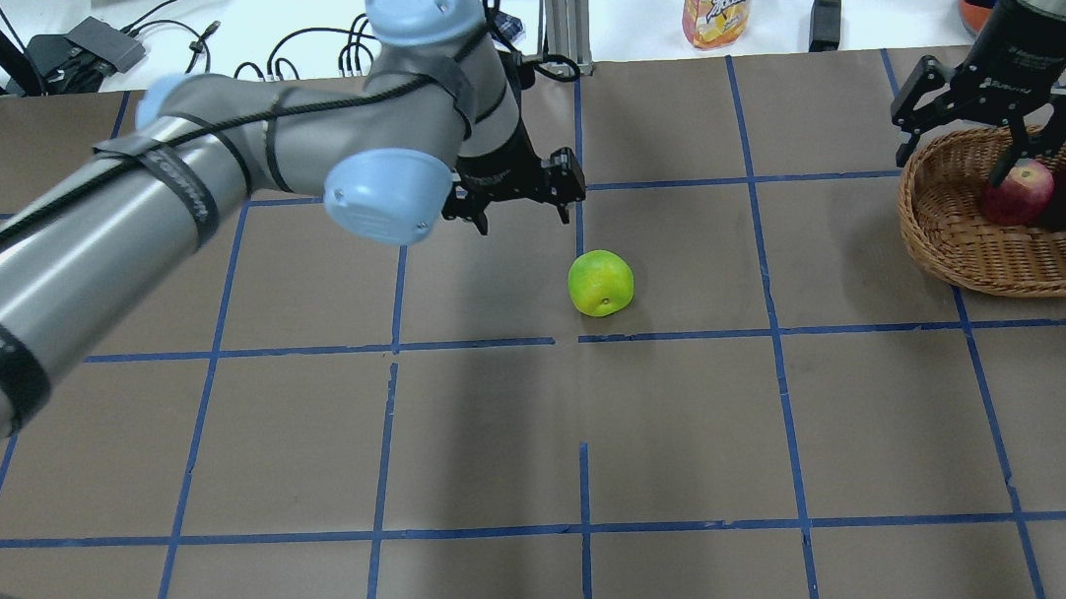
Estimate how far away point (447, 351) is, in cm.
89.0
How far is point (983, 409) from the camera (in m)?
0.821
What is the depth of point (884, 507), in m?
0.775
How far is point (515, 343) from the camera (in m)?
0.886
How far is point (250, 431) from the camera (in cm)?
86.0
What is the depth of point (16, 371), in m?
0.324
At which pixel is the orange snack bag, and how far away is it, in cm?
(708, 22), 113.9 cm
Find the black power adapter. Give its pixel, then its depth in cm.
(825, 11), 118.4 cm
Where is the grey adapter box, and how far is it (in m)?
(119, 48), 1.231 m
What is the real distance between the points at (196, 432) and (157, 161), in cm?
55.0
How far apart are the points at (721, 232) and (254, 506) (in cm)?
68.8
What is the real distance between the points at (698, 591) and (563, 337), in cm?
34.5
